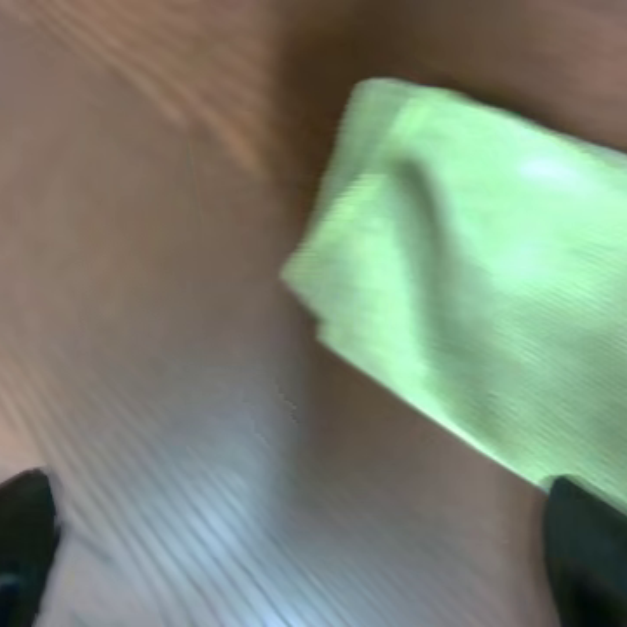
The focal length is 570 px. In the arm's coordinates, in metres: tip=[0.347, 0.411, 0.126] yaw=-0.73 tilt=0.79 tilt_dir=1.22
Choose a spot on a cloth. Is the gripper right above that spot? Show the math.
Cloth: at (582, 298)
Where the gripper would land: (416, 499)
Gap right in the image ≈ 0.063 m
Gap up in the image ≈ 0.066 m
Image right, in the arm's axes = (cos(yaw), sin(yaw)) = (cos(-0.73), sin(-0.73)) = (0.745, -0.667)
Image up, in the arm's axes = (-sin(yaw), cos(yaw)) = (0.667, 0.745)
Move = gap right × image right + gap up × image up = 0.063 × (0.745, -0.667) + 0.066 × (0.667, 0.745) = (0.091, 0.007) m
Goal = tip + move = (0.347, 0.411) + (0.091, 0.007) = (0.438, 0.418) m
Length of the move = √(0.091² + 0.007²) = 0.091 m
Lined up (within 0.02 m)? 0.091 ≥ 0.02, so no
